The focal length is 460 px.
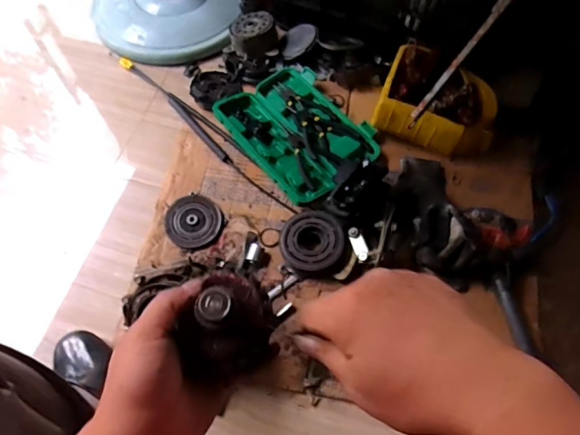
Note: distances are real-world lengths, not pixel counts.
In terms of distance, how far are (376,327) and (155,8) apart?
1.161 metres

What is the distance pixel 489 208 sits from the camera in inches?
33.46

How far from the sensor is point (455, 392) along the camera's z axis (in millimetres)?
211

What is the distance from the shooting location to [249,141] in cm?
91.3

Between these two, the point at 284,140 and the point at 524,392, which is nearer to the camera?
the point at 524,392

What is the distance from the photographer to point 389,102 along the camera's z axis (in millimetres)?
852

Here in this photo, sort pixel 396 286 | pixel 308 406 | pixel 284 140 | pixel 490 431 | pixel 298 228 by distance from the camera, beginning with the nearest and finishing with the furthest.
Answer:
pixel 490 431 < pixel 396 286 < pixel 308 406 < pixel 298 228 < pixel 284 140

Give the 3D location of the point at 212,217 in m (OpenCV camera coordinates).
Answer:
(-0.145, -0.001, 0.864)

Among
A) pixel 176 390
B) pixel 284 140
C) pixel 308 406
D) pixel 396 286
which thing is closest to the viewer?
pixel 396 286

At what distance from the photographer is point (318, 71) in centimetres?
103.7

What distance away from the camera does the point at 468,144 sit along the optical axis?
0.854 meters

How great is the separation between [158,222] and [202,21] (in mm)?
534

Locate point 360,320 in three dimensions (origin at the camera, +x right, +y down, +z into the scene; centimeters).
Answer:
(3.6, 5.3, 23.8)

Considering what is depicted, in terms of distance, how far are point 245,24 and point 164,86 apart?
230 millimetres

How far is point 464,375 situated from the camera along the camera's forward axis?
0.213 metres

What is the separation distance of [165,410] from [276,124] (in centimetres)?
72.9

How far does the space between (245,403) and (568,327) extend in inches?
21.34

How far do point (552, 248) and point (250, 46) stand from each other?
731 mm

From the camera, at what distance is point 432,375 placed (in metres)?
0.215

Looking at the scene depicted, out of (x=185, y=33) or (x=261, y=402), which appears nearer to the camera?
(x=261, y=402)

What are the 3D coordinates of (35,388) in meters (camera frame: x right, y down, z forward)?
(-0.248, 0.167, 0.450)

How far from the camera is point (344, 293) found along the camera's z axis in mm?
252

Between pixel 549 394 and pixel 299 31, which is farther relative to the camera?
pixel 299 31
